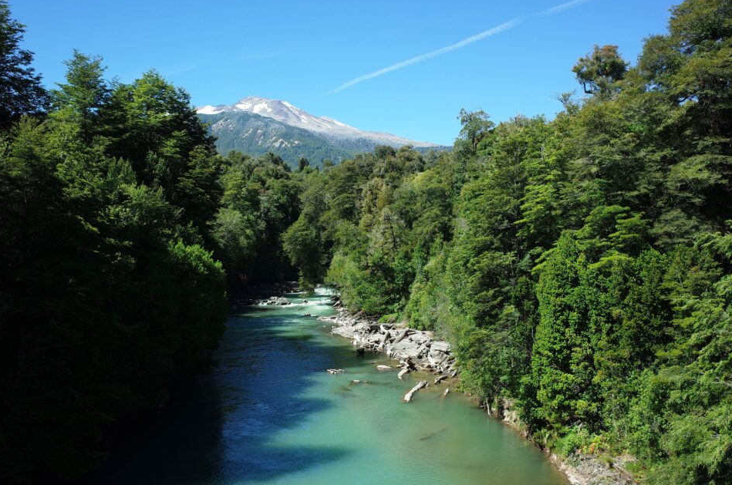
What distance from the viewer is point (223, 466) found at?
24.0m

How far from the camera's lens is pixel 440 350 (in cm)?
4023

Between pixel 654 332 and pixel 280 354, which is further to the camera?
pixel 280 354

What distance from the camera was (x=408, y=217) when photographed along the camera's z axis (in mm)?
58279

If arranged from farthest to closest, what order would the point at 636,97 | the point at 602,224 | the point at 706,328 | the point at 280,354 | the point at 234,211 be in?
the point at 234,211
the point at 280,354
the point at 636,97
the point at 602,224
the point at 706,328

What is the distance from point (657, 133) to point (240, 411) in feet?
90.1

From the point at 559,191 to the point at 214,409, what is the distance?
23067 millimetres

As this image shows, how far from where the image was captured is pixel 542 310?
79.4 ft

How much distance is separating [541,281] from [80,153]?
2551cm

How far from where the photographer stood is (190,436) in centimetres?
2757

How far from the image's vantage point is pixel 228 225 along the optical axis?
72784mm

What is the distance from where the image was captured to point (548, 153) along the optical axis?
28634 millimetres

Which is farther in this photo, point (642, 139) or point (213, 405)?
point (213, 405)

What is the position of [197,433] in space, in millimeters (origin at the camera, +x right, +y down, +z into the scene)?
(-8628, 9870, 27894)

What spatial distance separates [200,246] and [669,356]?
3259cm

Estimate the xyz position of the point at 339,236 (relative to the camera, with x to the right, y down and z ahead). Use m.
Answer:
(-3.34, -0.82, 68.90)

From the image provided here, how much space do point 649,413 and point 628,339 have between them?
2.84m

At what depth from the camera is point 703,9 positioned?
25278 mm

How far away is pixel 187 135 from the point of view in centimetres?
5175

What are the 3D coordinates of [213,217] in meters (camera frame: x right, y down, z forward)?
(-13.92, -2.35, 49.21)

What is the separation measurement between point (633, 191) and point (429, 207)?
3175 cm

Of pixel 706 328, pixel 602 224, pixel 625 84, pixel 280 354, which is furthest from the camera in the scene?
pixel 280 354

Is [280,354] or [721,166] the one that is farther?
[280,354]
